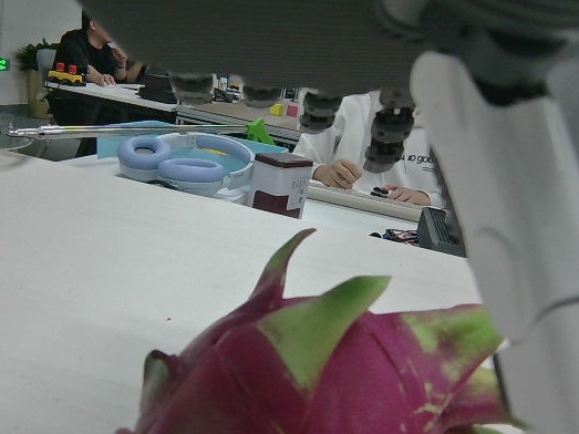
**Which is closest to the camera between the spot at (238, 196) and the spot at (546, 168)?**
The spot at (546, 168)

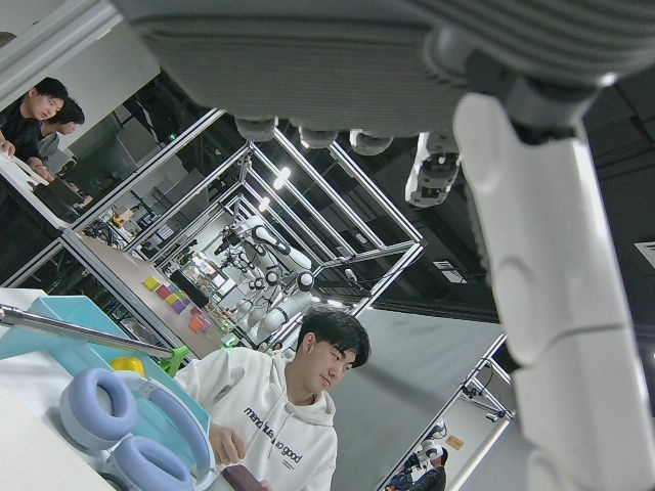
**Which is closest to the camera between the spot at (499, 160) and the spot at (415, 391)?**
The spot at (499, 160)

